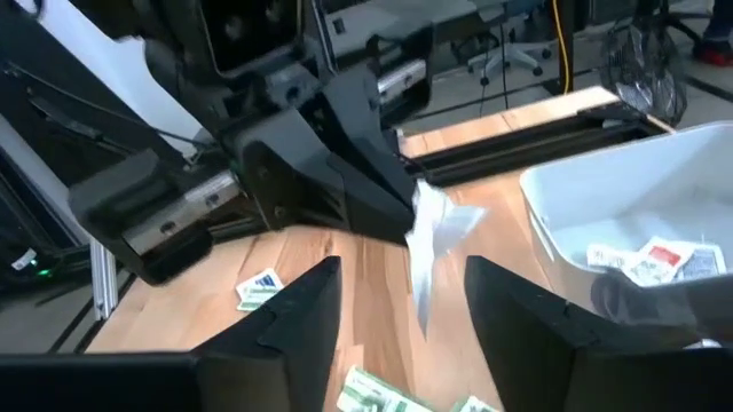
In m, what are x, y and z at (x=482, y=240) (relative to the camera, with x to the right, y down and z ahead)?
(0.120, 0.039, 0.406)

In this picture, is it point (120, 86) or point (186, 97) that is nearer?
point (186, 97)

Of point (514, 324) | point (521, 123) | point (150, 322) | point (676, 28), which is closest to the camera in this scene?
point (514, 324)

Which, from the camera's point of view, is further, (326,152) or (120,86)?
(120,86)

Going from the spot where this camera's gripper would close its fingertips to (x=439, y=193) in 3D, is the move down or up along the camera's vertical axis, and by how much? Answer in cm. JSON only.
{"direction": "up", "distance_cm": 2.3}

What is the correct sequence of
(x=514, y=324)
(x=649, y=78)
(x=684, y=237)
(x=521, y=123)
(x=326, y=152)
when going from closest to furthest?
(x=514, y=324)
(x=326, y=152)
(x=684, y=237)
(x=521, y=123)
(x=649, y=78)

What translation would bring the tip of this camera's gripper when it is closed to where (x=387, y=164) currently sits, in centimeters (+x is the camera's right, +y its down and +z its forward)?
(-0.5, -3.5, 4.5)

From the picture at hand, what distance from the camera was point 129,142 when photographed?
19.45 inches

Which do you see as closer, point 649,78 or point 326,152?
point 326,152

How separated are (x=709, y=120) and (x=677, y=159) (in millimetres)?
2050

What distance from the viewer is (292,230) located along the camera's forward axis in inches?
20.90

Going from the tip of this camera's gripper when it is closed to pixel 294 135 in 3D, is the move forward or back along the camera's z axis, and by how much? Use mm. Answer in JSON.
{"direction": "forward", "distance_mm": 40}

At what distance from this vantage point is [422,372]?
30.4cm

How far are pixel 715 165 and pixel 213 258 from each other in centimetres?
58.7

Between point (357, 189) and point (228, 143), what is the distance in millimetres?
58

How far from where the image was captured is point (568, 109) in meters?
0.568

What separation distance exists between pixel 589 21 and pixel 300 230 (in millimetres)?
3368

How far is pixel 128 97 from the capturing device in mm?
2791

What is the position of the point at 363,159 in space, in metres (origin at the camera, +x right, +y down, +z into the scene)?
(-0.004, -0.019, 0.157)

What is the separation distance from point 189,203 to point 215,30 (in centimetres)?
7.0

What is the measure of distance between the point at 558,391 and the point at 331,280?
0.050 metres

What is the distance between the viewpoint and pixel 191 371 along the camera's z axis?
0.113 feet

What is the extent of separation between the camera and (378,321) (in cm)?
35.8

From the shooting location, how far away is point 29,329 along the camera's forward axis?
2.102 metres

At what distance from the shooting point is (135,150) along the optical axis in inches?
19.35

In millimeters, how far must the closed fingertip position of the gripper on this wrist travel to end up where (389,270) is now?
306

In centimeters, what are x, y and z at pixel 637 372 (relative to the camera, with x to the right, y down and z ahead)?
(3.3, 2.1, 4.6)
